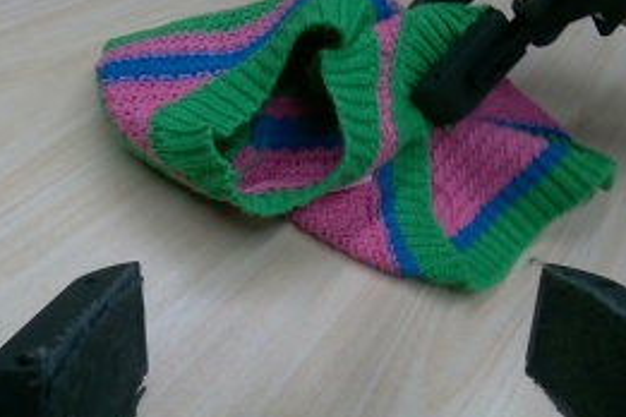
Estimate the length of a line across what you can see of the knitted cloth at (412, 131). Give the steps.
Physical size ≈ 16.7 cm
Opposite edges: (166, 26), (578, 202)
Size in the image = √((578 − 166)² + (202 − 26)²) = 448 px
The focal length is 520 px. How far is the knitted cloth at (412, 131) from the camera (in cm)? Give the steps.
Depth = focal length × physical size ÷ size in the image = 520 × 16.7 ÷ 448 = 19.4 cm
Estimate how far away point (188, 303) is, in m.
0.159
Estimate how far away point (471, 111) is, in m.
0.188
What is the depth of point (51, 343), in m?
0.068
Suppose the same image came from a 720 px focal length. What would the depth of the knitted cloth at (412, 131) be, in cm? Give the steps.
Depth = focal length × physical size ÷ size in the image = 720 × 16.7 ÷ 448 = 26.8 cm
